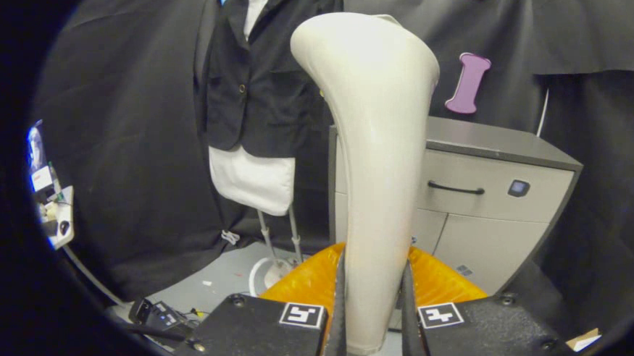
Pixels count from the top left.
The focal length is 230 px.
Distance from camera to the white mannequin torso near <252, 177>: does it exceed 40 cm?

yes

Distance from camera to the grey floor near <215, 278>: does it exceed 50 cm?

yes

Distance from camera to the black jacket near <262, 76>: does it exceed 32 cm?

yes

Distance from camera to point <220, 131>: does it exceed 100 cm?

no

